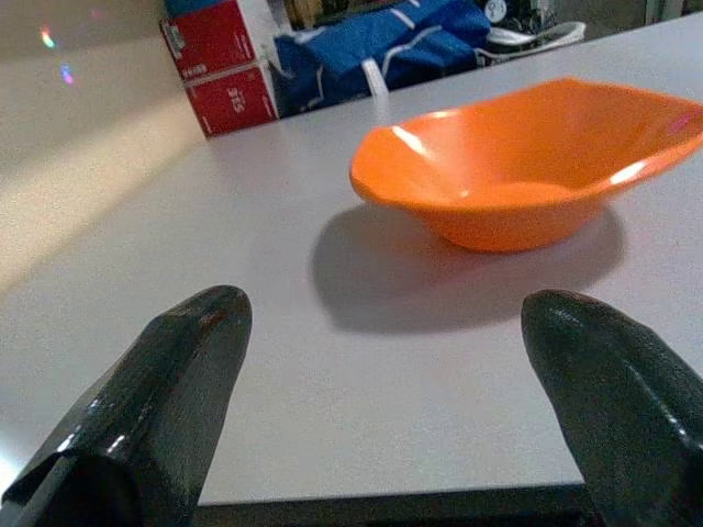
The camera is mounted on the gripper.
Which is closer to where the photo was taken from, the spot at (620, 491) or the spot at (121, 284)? the spot at (620, 491)
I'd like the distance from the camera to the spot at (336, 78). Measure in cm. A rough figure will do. 76 centimeters
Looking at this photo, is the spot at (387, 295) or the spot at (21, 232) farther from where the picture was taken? the spot at (21, 232)
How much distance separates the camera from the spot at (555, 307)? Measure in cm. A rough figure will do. 9 centimeters
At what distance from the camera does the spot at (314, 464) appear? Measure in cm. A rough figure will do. 17 centimeters
